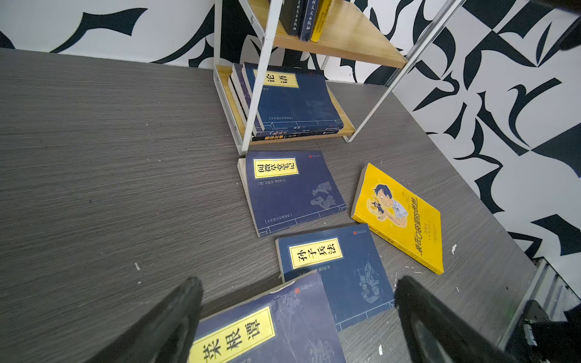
Left or right: which way does the yellow book located at (400, 217) travel to reach the dark blue portrait book located at (279, 327) in this shot?
A: right
B: left
B
Would the navy book located at (339, 251) come within reach after the fingertips travel 66 centimeters straight toward it?
A: Yes
B: No
A
If the robot picked up the yellow book located at (400, 217) and set it down at the dark blue portrait book located at (279, 327), would the object move farther from the camera or closer to the camera?
A: farther
B: closer
B
